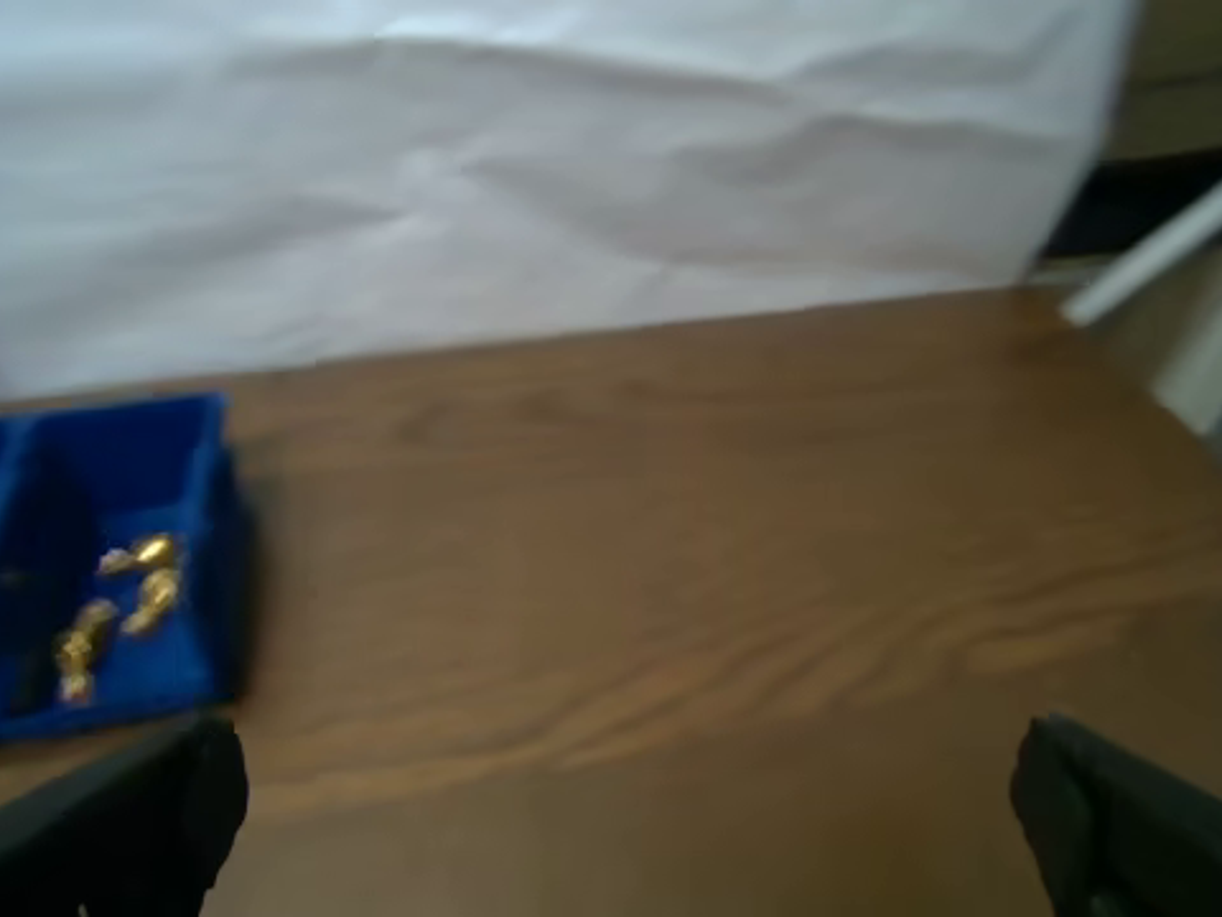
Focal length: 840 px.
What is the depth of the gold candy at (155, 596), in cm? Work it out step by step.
Real size ≈ 3.9 cm
Edges: (139, 633), (169, 568)
Size in pixels = √((169 - 139)² + (633 - 568)²) = 72 px
Depth = focal length × real size / size in pixels = 840 × 3.9 / 72 = 45.5 cm
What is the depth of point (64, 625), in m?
0.428
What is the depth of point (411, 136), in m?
0.513
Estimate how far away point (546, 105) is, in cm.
52.0
